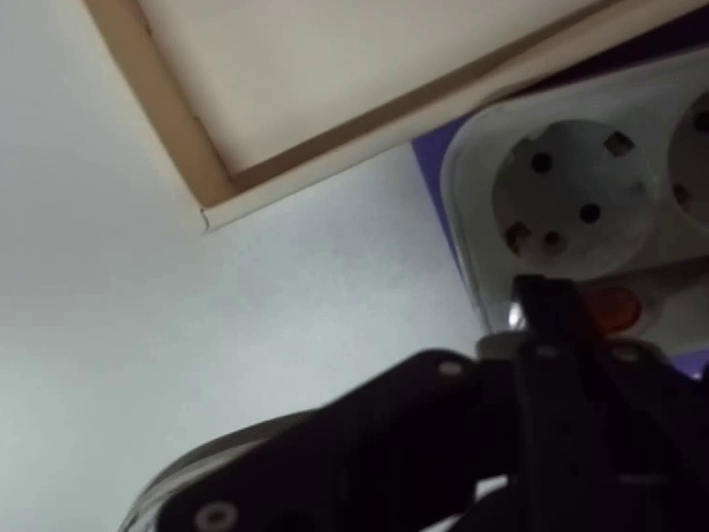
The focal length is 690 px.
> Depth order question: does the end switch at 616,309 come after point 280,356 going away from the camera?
Nope
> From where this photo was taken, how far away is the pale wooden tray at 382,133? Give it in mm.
180 mm
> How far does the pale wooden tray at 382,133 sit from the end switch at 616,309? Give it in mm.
75 mm
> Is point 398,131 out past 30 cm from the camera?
Nope
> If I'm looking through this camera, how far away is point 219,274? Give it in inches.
9.1 in
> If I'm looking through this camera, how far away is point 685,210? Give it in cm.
16.1 cm
